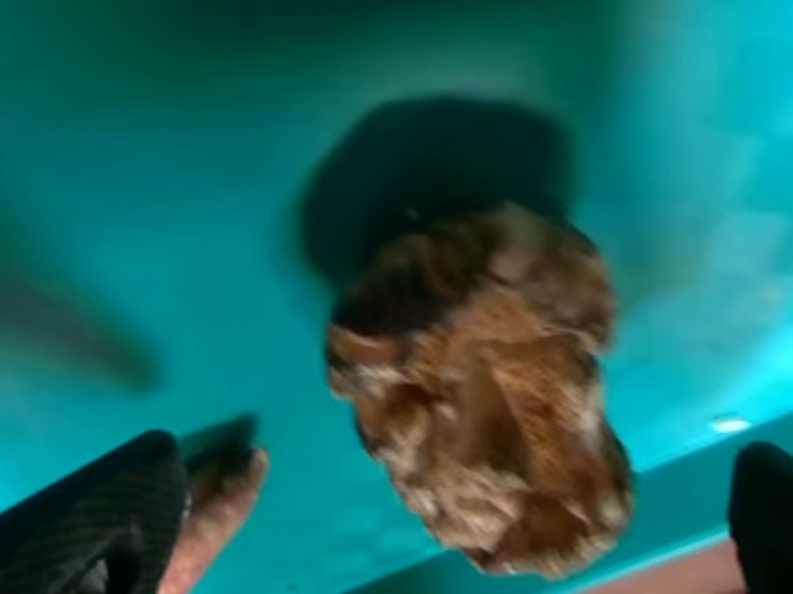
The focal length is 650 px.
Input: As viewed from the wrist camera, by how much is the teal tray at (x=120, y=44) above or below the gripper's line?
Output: Roughly 61 millimetres up.
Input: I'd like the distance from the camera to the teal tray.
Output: 64 millimetres.
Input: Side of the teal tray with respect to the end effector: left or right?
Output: Hmm, left.
